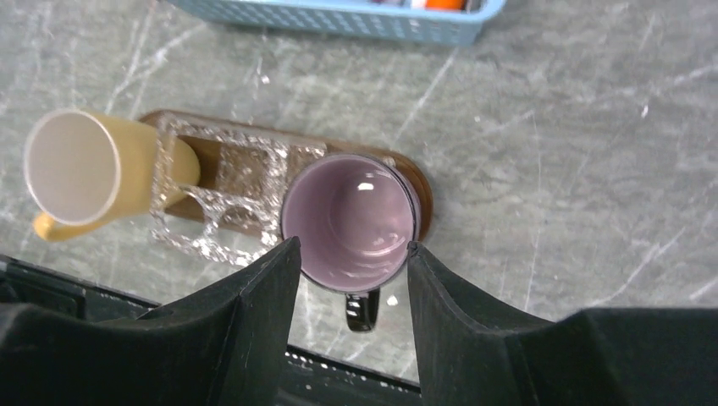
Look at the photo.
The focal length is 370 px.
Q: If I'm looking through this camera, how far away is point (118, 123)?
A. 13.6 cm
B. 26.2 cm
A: B
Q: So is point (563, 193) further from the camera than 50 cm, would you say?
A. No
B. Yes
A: A
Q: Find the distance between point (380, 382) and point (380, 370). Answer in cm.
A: 1.3 cm
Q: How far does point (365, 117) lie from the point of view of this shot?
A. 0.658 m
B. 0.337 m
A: B
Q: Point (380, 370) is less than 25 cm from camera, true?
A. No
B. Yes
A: A
